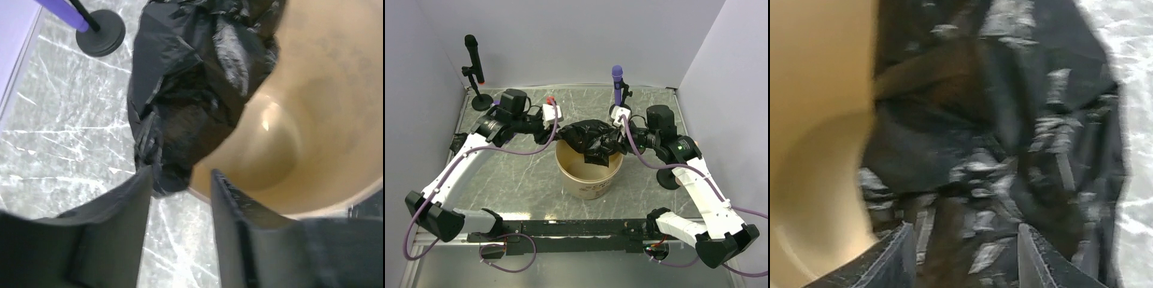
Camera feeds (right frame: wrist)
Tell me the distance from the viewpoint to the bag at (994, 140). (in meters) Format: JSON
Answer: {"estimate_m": 0.187}
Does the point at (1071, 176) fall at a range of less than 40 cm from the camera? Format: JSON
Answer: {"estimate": true}
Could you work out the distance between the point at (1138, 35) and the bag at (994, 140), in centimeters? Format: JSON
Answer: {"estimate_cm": 41.8}
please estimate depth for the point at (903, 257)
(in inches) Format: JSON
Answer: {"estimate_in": 5.0}
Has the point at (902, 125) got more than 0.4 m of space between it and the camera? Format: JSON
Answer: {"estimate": false}
